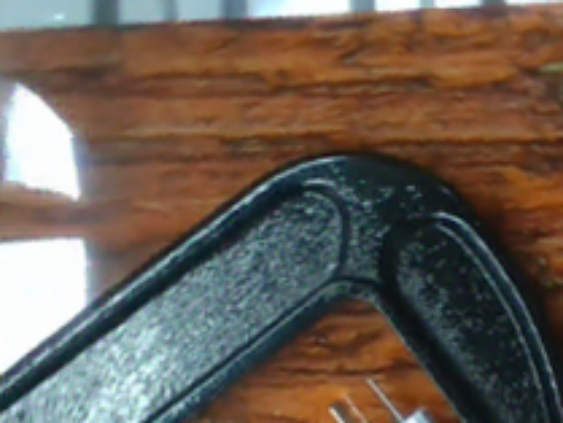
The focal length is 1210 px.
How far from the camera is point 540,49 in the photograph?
362 millimetres

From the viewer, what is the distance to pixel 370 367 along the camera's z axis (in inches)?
14.72

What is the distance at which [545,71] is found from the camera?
1.187ft

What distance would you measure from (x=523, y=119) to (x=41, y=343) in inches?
6.43

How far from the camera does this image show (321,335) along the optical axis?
0.377 metres

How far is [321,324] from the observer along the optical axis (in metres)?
0.377

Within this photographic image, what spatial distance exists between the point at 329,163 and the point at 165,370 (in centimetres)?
8.0

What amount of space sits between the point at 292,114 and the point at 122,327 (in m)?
0.083

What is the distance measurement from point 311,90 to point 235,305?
0.229ft

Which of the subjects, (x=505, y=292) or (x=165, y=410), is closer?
(x=505, y=292)

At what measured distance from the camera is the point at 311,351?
1.240 feet

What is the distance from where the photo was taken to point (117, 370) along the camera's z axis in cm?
38.1

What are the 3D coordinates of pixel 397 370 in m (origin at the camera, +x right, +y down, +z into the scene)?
(0.035, 0.049, 0.372)

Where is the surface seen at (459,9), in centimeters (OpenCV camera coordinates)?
(5.3, -6.1, 36.8)

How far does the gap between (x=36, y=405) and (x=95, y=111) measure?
0.303 feet

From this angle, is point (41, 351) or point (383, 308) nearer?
point (383, 308)

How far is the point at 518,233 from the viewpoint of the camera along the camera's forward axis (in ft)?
1.192

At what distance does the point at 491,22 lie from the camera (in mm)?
365

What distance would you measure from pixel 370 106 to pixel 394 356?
77mm

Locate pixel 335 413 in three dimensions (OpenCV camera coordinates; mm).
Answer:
(16, 61, 366)
